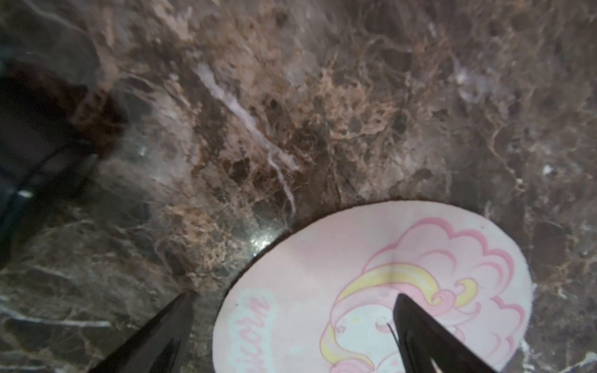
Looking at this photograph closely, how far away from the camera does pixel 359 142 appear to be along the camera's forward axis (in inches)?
3.22

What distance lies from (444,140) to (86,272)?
16.3 cm

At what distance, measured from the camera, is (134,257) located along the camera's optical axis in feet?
0.304

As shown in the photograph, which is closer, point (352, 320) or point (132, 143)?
point (132, 143)

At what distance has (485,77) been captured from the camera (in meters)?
0.077

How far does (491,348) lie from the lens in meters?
0.127

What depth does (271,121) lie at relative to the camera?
0.077 meters

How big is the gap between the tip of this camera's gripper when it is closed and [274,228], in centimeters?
3.4

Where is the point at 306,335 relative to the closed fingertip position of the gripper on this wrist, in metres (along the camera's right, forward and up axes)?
(0.007, 0.017, -0.025)

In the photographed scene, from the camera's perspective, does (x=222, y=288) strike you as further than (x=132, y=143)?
Yes

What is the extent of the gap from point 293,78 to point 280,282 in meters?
0.082

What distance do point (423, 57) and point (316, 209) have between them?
6.5 cm

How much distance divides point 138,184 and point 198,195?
0.023 meters

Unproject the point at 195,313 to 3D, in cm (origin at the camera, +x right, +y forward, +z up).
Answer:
(-4.9, 10.6, -6.1)

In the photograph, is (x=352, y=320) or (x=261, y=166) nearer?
(x=261, y=166)

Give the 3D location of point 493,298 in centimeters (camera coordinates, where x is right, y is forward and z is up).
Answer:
(10.8, 11.2, -5.7)

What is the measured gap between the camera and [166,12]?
6.5 centimetres

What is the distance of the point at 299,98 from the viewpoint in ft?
0.247

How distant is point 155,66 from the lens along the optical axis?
6.9 cm

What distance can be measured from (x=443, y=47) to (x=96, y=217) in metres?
0.145

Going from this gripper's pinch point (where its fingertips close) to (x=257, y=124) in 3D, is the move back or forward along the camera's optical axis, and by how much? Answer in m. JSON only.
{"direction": "back", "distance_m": 0.018}

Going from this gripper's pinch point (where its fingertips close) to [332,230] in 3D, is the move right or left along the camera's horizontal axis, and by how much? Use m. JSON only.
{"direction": "right", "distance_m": 0.017}

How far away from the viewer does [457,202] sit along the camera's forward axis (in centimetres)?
9.4

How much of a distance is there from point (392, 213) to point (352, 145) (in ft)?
0.109

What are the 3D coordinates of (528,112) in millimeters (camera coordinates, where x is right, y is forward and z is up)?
(93, 82, 27)
